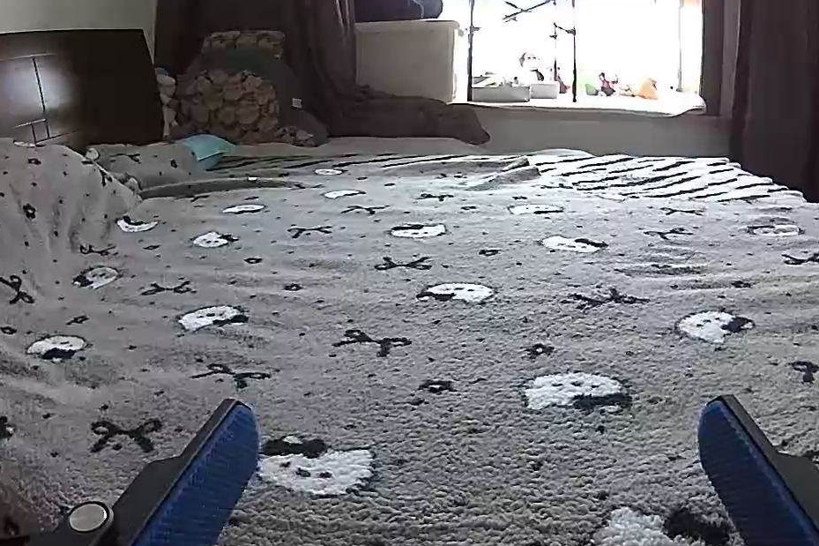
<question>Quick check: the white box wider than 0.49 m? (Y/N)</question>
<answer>N</answer>
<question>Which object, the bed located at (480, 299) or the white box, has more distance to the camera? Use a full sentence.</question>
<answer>Of the bed and the white box, the one with the larger depth is the white box.</answer>
